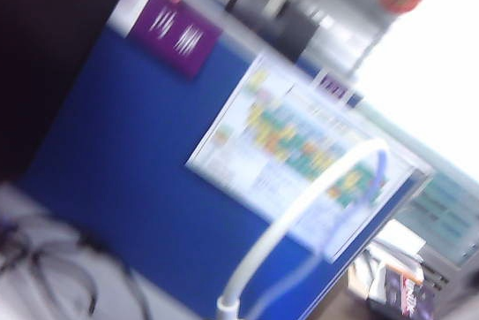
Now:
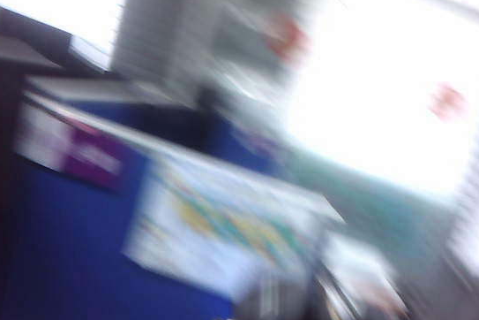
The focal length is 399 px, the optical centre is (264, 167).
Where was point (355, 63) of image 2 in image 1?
[458, 23]
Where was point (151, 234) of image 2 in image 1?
[217, 140]
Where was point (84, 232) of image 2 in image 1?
[144, 115]
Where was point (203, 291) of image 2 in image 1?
[254, 214]
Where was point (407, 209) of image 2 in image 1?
[463, 196]
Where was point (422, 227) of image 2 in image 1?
[471, 219]
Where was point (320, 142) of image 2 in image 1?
[391, 102]
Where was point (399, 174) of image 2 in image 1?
[465, 158]
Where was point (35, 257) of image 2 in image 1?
[87, 129]
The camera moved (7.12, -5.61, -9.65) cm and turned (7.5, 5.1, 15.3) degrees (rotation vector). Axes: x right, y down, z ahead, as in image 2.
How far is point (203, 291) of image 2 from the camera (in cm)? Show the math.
In image 1: (254, 214)
Lens distortion: small
With the camera's turn undone = (254, 214) rotated by (-7.5, -5.1, -15.3) degrees = (238, 274)
Parallax in x = 238 - 203 = 35 px
Pixels from centre = 238 - 264 = -26 px
Depth = (focal length * move right - pixels from centre * move ahead) / parallax = (399 * 7.12 - (-26) * (-9.65)) / 35 = (2840.88 - 250.9) / 35 = 2589.98 / 35 = 74.0 cm
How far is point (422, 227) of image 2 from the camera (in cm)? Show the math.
In image 1: (471, 219)
Lens distortion: small
With the camera's turn undone = (471, 219) rotated by (-7.5, -5.1, -15.3) degrees = (444, 218)
Parallax in x = 444 - 422 = 22 px
Pixels from centre = 444 - 264 = 180 px
Depth = (focal length * move right - pixels from centre * move ahead) / parallax = (399 * 7.12 - 180 * (-9.65)) / 22 = (2840.88 - (-1737)) / 22 = 4577.88 / 22 = 208.1 cm
